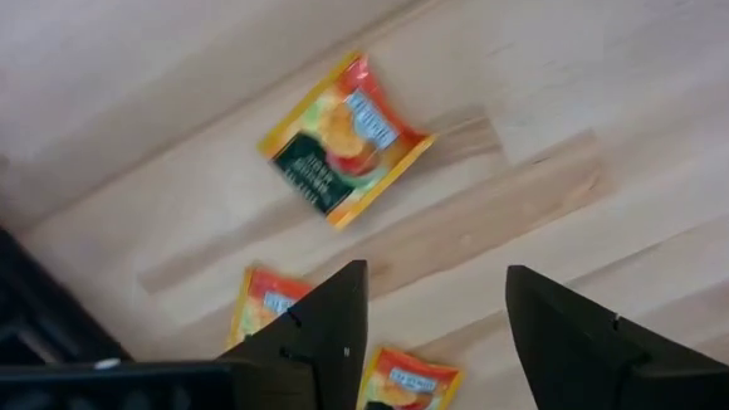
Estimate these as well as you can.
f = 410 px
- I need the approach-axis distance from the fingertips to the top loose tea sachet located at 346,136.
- Around 11.9cm.
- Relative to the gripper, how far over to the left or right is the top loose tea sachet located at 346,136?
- Left 4.2cm.
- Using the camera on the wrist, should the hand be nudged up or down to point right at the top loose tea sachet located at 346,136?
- Up.
